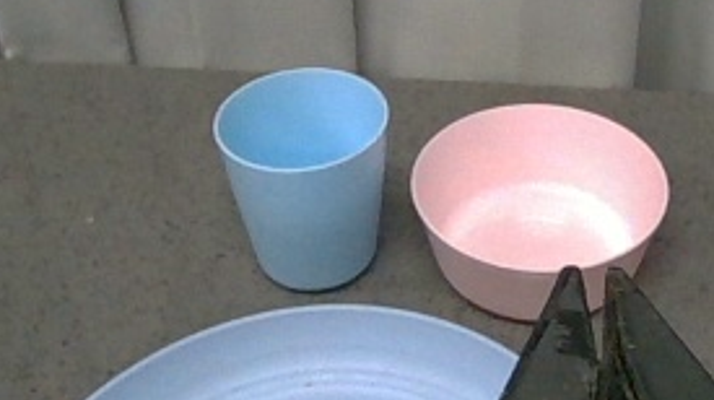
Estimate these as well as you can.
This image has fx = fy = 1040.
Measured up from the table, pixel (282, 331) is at 28 mm.
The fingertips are 279 mm off the table.
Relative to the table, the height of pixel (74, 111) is 0 mm.
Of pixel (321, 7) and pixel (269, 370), pixel (269, 370) is lower.
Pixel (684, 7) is 42 mm above the table.
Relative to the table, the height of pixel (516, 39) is 30 mm.
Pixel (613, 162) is 32 mm above the table.
